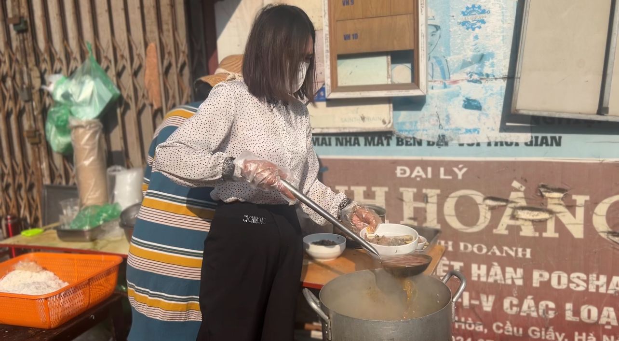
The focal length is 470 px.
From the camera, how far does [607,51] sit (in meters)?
2.76

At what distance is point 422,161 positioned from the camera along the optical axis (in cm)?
338

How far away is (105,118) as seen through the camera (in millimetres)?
4668

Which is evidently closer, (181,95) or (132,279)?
(132,279)

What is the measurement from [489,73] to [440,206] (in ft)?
3.20

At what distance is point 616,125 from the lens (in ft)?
9.37

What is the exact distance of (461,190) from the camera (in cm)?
330

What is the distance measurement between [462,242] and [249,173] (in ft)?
6.82

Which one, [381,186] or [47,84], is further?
[47,84]

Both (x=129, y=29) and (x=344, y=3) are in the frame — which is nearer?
(x=344, y=3)

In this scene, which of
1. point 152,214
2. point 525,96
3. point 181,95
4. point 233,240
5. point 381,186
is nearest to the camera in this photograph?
point 233,240

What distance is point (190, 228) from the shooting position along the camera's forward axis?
2.31m

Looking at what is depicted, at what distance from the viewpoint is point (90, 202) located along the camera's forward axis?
440cm

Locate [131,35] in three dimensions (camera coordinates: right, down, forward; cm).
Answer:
(-166, -127, 440)

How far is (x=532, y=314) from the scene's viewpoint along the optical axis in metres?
3.24

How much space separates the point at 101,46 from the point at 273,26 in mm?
3219

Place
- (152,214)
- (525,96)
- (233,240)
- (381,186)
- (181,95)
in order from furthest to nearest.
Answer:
(181,95), (381,186), (525,96), (152,214), (233,240)

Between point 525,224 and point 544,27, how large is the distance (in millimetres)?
1279

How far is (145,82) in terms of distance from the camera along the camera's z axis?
4.36m

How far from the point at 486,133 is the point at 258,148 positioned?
6.07 feet

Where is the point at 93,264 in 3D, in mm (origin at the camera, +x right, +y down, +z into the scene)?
(-1388, 605, 3018)

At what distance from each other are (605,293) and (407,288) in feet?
5.59

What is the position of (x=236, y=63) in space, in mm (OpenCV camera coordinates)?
(-387, -567, 2506)
